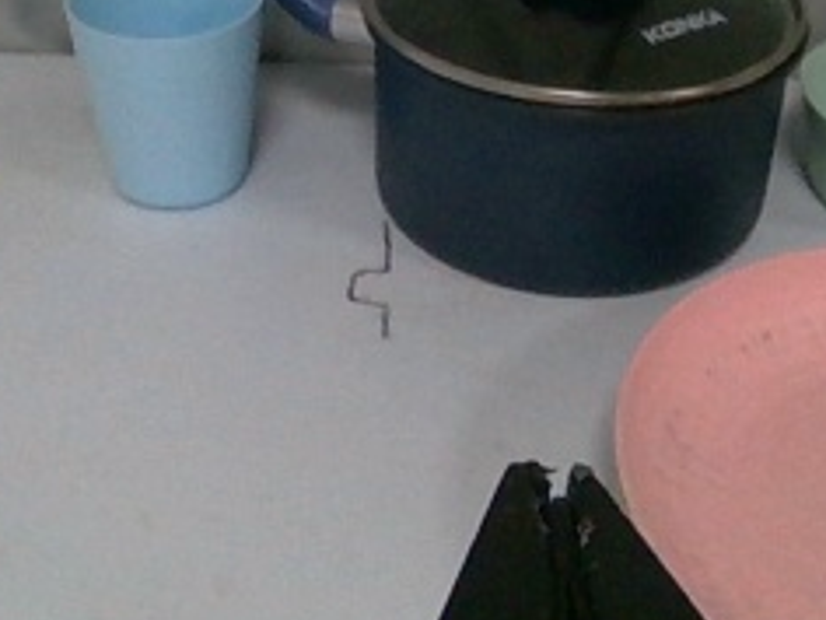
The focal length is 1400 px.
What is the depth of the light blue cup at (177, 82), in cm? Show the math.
Real size ≈ 6.3 cm
Opposite edges: (89, 82), (253, 82)
Size in the image = 253 - 89 = 164 px
Depth = focal length * real size / size in the image = 1400 * 6.3 / 164 = 53.8 cm
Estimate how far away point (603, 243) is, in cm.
50.5
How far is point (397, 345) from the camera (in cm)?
49.7
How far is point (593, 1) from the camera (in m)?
0.51
